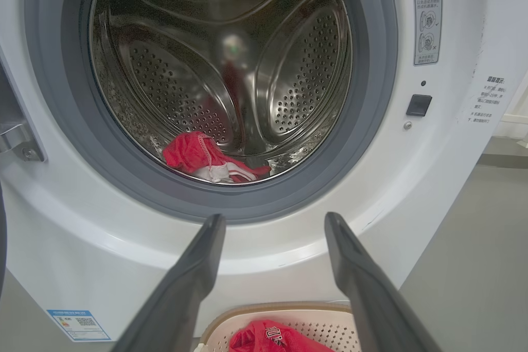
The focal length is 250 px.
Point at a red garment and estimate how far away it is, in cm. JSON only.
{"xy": [256, 351], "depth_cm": 39.7}
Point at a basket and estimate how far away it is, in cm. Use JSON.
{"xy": [322, 320], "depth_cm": 45.5}
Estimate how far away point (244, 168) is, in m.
0.374
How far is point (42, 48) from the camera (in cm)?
21.3
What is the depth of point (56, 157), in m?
0.275
